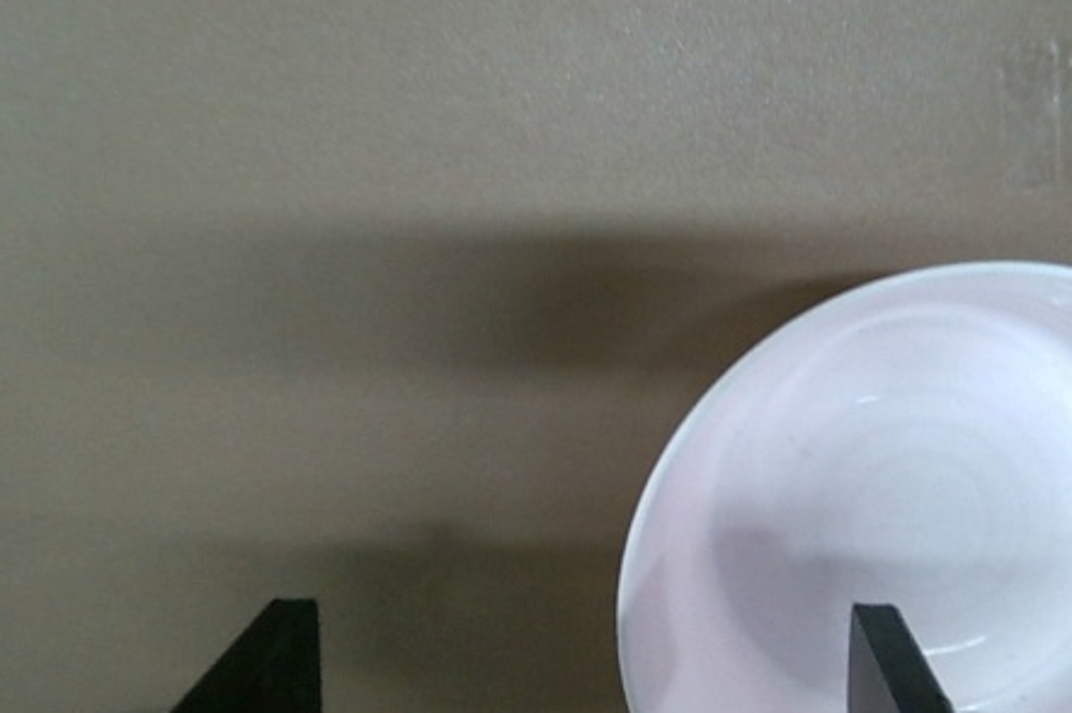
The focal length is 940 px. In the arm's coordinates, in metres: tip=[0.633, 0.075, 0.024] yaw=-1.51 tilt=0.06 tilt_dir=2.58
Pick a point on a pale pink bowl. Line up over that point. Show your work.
Pale pink bowl: pixel (1002, 527)
Where the gripper would land: (603, 538)
Gap right in the picture ≈ 0.084 m
Gap up in the picture ≈ 0.002 m
Picture right, in the arm's axes = (cos(yaw), sin(yaw)) = (cos(-1.51), sin(-1.51)) = (0.061, -0.998)
Picture up, in the arm's axes = (-sin(yaw), cos(yaw)) = (0.998, 0.061)
Move = gap right × picture right + gap up × picture up = 0.084 × (0.061, -0.998) + 0.002 × (0.998, 0.061) = (0.007, -0.084) m
Target = tip + move = (0.633, 0.075) + (0.007, -0.084) = (0.640, -0.009) m
Distance to move = √(0.007² + (-0.084)²) = 0.084 m
Lined up to begin with (within 0.02 m)? 0.084 ≥ 0.02, so no
